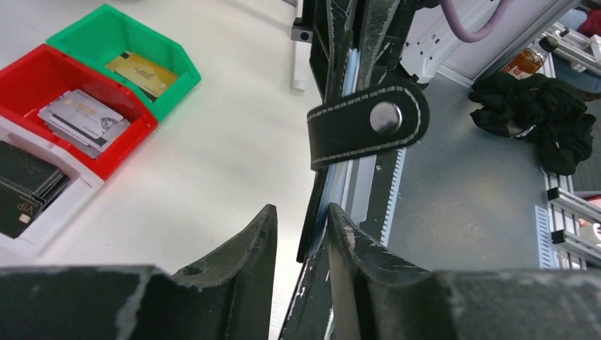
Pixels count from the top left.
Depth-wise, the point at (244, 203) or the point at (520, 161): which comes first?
the point at (244, 203)
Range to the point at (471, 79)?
830 millimeters
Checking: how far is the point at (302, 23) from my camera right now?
210 millimeters
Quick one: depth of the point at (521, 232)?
644 millimeters
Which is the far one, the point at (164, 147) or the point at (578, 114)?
the point at (578, 114)
